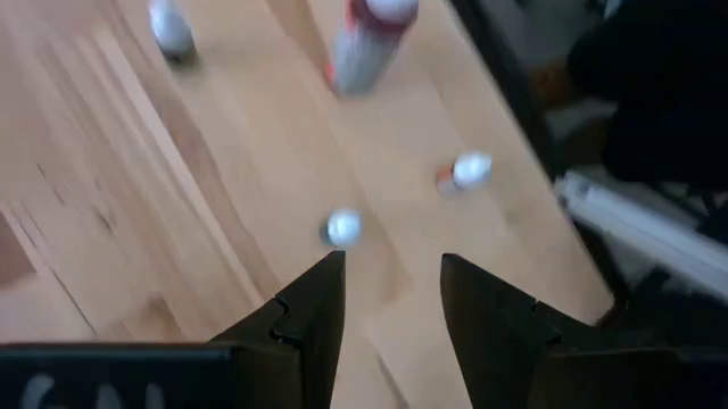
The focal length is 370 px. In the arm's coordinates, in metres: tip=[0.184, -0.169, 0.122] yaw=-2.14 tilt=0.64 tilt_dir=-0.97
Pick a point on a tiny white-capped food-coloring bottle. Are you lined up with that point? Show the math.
Tiny white-capped food-coloring bottle: pixel (461, 176)
Spot straight below the gripper: (324, 285)
Error right in the picture ≈ 0.078 m
Error up in the picture ≈ 0.067 m
Picture right, in the arm's axes = (cos(yaw), sin(yaw)) = (cos(-2.14), sin(-2.14)) = (-0.539, -0.842)
Picture up, in the arm's axes = (-sin(yaw), cos(yaw)) = (0.842, -0.539)
Move = error right × picture right + error up × picture up = 0.078 × (-0.539, -0.842) + 0.067 × (0.842, -0.539) = (0.014, -0.102) m
Goal = tip + move = (0.184, -0.169) + (0.014, -0.102) = (0.198, -0.271) m
Distance to move = √(0.014² + (-0.102)²) = 0.103 m
Lined up (within 0.02 m)? 0.103 ≥ 0.02, so no
